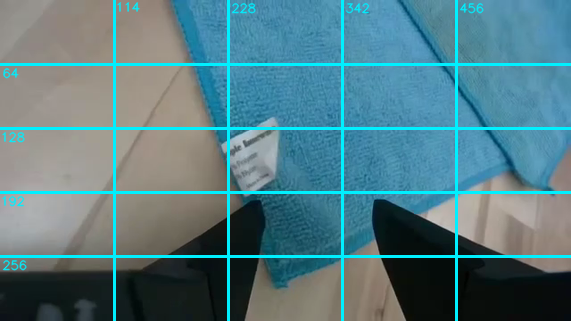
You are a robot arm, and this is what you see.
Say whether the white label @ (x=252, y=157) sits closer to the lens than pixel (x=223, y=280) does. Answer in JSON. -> {"result": false}
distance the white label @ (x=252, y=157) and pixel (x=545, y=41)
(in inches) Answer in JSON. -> {"result_in": 9.3}
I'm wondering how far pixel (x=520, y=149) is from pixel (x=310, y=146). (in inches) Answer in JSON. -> {"result_in": 5.5}
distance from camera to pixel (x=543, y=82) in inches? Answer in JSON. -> {"result_in": 7.7}
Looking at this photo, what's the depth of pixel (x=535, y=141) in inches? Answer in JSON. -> {"result_in": 7.0}
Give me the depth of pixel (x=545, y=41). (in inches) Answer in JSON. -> {"result_in": 8.0}
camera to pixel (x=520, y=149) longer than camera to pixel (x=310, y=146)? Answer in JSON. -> {"result": true}
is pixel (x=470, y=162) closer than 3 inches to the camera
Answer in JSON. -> {"result": false}
